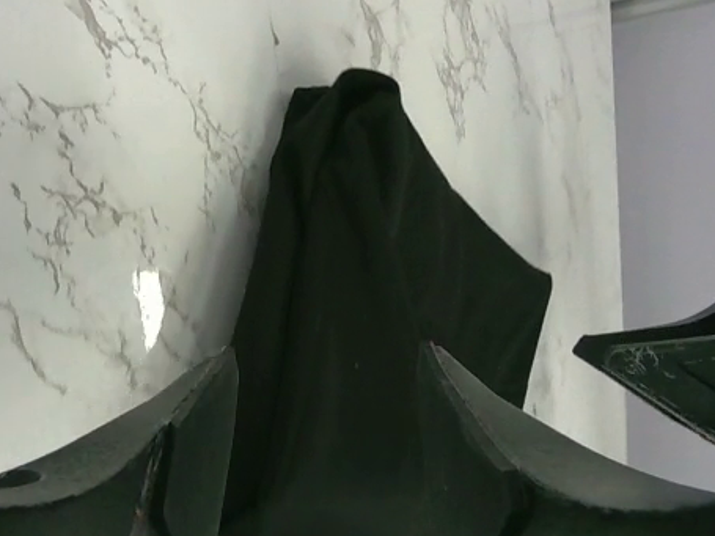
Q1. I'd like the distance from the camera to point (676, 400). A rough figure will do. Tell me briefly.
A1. Looks like 33 cm.

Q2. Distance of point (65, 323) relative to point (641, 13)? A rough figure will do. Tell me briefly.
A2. It comes to 69 cm.

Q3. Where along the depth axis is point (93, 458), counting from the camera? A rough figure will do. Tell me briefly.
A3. Maybe 8 cm.

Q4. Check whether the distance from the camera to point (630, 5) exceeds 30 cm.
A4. Yep

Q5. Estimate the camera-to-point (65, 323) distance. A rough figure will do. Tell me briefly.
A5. I'd say 17 cm.

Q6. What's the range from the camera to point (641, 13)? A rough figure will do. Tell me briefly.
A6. Its depth is about 67 cm.

